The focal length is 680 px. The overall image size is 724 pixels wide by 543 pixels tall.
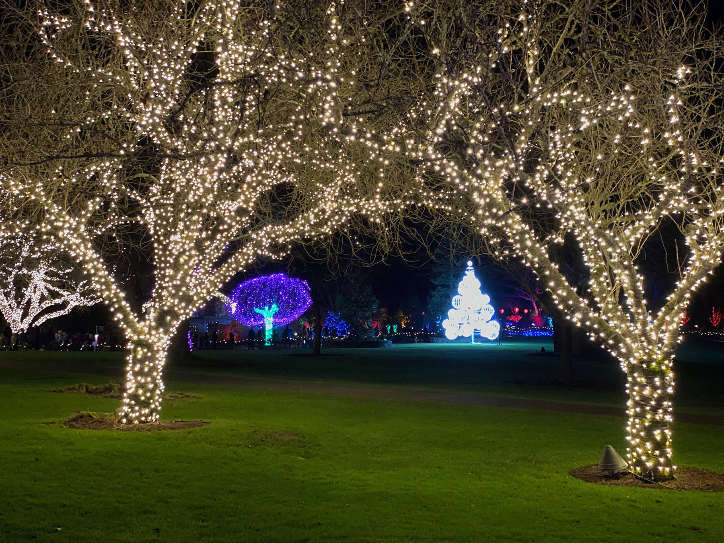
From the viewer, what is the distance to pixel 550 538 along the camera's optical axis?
625cm

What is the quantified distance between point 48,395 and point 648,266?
1946cm

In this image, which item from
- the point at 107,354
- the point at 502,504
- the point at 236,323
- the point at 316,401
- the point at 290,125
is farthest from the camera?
the point at 236,323

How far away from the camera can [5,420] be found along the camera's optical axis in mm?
12047

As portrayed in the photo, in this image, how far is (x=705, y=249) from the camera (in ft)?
27.7

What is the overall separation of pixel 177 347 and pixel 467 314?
35.6 meters

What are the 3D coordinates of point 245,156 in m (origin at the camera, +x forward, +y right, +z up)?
(10.55, -1.80, 1.79)

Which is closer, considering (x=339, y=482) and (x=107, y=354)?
(x=339, y=482)

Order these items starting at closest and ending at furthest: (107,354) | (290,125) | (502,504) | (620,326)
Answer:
(502,504) < (620,326) < (290,125) < (107,354)

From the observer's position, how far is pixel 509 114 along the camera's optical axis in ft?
29.0

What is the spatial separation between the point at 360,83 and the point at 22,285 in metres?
33.3

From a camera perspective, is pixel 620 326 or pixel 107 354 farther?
pixel 107 354

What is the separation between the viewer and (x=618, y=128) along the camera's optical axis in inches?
360

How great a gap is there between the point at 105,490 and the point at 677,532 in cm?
593

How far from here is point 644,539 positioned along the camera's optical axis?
6.28 meters

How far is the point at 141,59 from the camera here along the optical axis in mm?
10672

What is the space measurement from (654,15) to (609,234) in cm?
284

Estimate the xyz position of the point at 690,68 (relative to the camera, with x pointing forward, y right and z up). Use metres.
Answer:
(9.11, 4.41, 2.72)

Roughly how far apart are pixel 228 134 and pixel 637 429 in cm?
775

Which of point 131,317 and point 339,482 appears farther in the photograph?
point 131,317

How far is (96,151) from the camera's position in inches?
451

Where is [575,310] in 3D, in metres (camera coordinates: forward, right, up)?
(8.77, 2.76, -0.50)

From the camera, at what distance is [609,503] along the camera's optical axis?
297 inches
